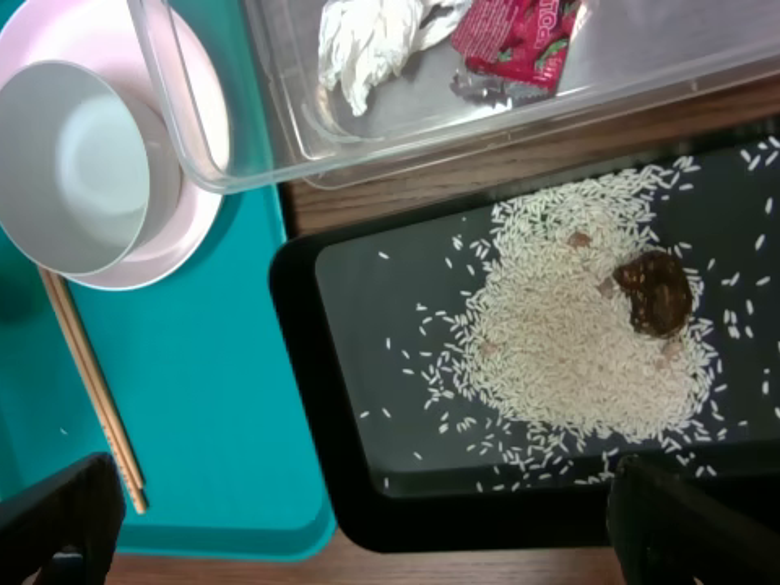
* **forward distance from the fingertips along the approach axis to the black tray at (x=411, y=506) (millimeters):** 172
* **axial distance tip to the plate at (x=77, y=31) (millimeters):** 288
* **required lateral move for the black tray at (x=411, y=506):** right
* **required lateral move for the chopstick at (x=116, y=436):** left
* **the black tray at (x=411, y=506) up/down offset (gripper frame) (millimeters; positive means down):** 188
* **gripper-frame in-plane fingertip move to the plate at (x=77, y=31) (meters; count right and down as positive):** (-0.179, -0.083)
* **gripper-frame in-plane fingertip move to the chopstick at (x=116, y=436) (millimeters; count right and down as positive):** (-184, 189)
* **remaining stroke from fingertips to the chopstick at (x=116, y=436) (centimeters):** 23.6
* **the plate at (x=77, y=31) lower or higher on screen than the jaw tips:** higher
